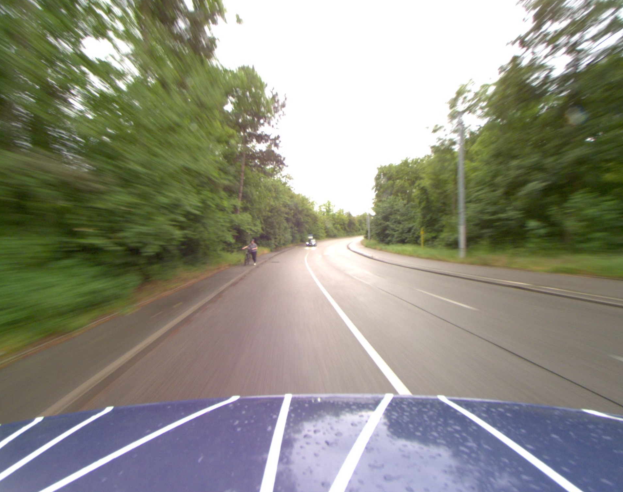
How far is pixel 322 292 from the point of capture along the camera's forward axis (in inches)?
380

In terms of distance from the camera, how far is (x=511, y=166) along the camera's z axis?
19.3m

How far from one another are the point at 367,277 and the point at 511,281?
201 inches

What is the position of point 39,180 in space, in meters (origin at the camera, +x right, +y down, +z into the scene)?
(-4.93, -1.17, 5.01)

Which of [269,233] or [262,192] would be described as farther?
[269,233]

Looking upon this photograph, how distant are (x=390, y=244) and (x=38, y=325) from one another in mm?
34262

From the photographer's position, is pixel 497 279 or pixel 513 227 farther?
pixel 513 227

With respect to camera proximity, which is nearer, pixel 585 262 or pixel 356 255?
pixel 585 262

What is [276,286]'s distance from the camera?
36.3 feet

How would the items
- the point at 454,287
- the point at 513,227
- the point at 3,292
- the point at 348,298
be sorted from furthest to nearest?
1. the point at 513,227
2. the point at 454,287
3. the point at 348,298
4. the point at 3,292

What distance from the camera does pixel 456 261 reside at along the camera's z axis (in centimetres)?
1904

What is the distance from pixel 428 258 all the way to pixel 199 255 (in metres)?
16.4

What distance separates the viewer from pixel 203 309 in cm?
695

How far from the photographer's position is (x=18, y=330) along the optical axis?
3774mm

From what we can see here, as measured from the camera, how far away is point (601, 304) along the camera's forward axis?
7.28 meters

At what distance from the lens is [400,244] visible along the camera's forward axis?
36.7m

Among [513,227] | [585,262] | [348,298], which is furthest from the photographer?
[513,227]

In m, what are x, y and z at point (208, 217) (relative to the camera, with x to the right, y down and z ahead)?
(-4.18, -1.12, 11.67)

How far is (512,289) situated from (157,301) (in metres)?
10.6

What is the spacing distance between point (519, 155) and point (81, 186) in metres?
22.6

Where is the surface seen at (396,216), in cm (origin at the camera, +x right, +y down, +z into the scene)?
(1142, -404, 4208)

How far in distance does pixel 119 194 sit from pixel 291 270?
11.0 meters

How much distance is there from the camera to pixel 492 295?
29.6ft
